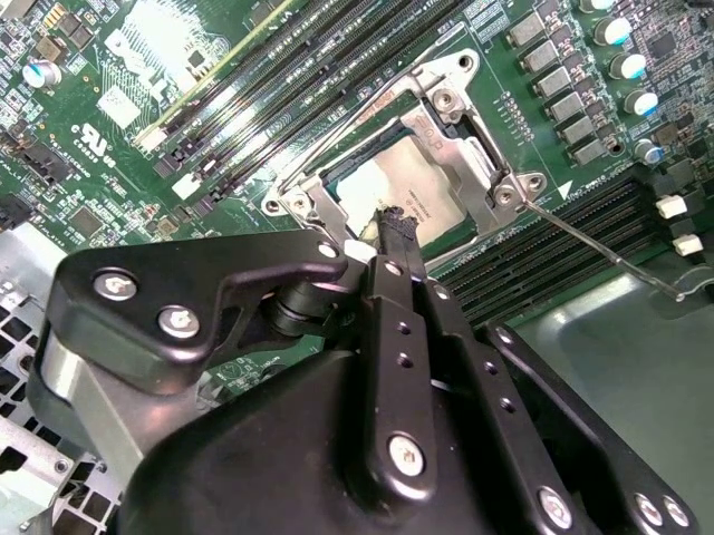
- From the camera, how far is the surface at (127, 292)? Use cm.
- 7.2 centimetres
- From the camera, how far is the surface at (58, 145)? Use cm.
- 17.9 centimetres
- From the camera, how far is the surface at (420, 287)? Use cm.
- 12.4 centimetres
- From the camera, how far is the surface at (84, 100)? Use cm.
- 17.0 centimetres
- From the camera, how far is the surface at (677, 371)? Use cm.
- 16.1 centimetres
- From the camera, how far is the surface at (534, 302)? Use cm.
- 20.8 centimetres
